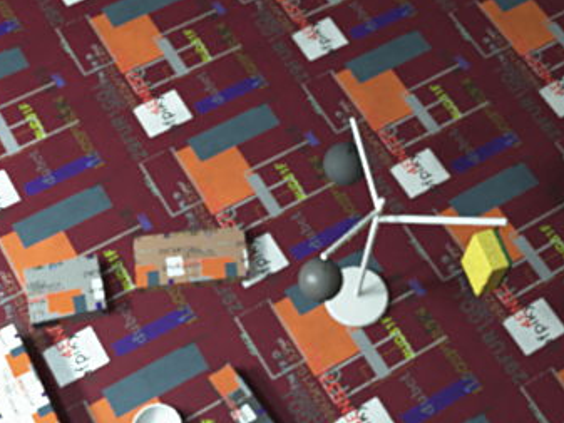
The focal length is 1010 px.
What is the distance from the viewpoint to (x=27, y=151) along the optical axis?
191.0 cm

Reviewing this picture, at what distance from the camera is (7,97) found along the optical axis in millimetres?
1962

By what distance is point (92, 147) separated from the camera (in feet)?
6.294

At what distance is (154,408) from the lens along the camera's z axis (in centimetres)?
167.5

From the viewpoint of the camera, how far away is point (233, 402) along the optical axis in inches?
65.59

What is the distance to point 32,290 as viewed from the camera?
5.715 ft

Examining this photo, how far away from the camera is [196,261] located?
5.865 feet

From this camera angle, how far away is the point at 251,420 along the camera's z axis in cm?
165.3
